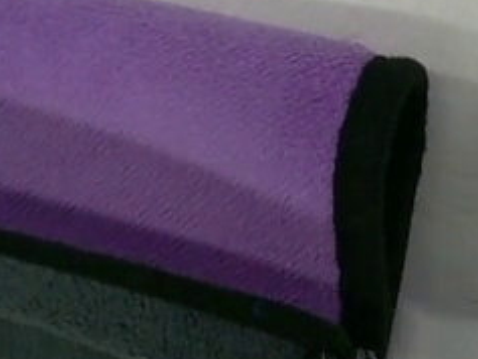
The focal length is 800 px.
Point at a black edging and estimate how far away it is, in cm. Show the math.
Location: (384, 130)
Endpoints: (349, 338), (395, 60)
Apparent size = √((395 - 349)² + (338 - 60)²) = 282 px
Actual size ≈ 6.3 cm
Depth = focal length × actual size / apparent size = 800 × 6.3 / 282 = 17.9 cm
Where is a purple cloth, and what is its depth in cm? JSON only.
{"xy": [120, 128], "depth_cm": 19.6}
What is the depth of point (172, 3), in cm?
20.2
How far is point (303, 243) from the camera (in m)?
0.182
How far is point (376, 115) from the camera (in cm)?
17.1
